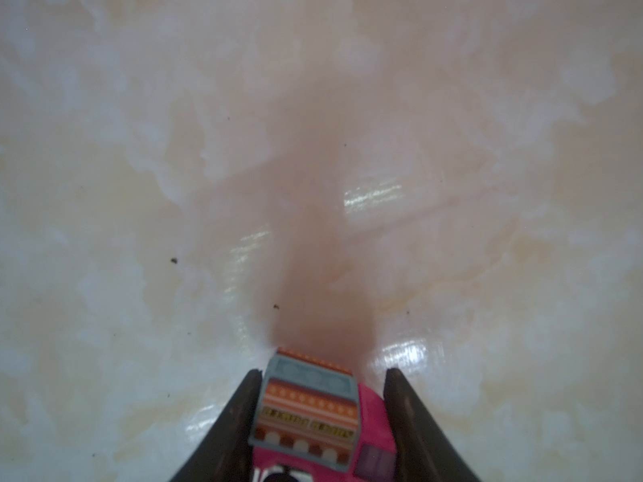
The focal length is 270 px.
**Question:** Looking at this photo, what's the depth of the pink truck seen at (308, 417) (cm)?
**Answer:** About 7.5 centimetres

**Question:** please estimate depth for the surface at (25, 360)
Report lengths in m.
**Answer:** About 0.112 metres

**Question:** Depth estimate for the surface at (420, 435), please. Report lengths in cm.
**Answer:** About 6.7 centimetres

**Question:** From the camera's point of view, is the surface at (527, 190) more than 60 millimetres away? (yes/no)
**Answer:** Yes

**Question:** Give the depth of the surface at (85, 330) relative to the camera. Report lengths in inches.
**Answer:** About 4.3 inches

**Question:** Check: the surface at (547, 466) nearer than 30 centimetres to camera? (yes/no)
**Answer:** Yes

